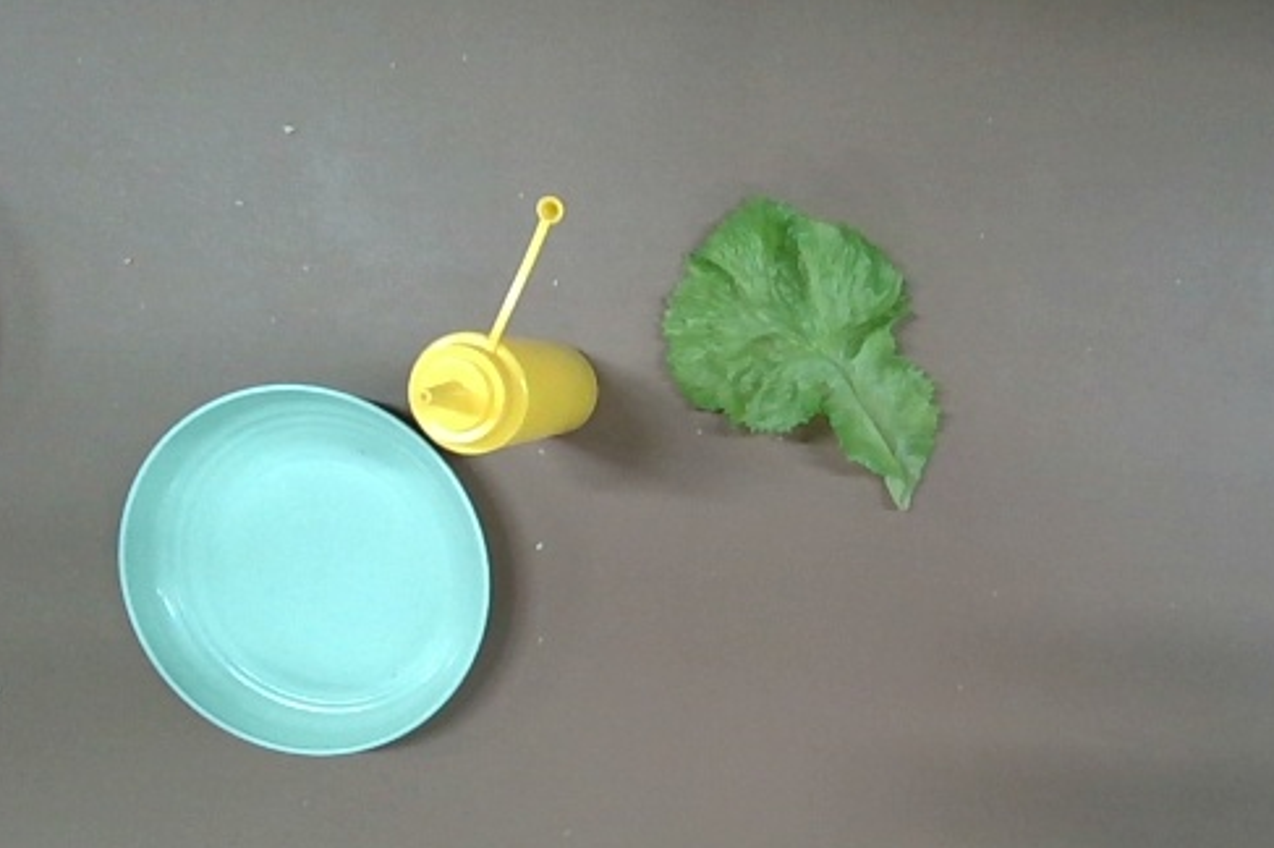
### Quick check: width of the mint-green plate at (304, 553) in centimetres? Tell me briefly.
Best guess: 19.8cm.

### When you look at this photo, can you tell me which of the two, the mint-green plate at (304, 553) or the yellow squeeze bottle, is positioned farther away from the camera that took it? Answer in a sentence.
The mint-green plate is the more distant one.

